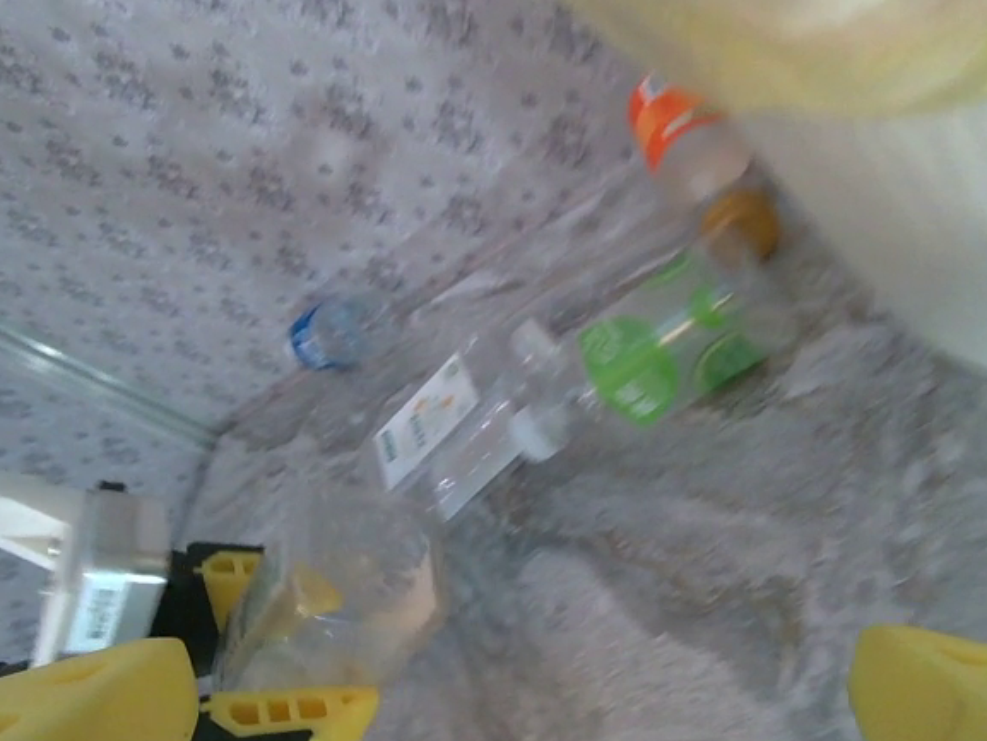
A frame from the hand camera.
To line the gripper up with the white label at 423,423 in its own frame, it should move 0.06 meters to the left and 0.12 meters down.
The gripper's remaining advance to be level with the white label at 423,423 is 0.33 meters.
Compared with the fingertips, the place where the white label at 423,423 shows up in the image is higher.
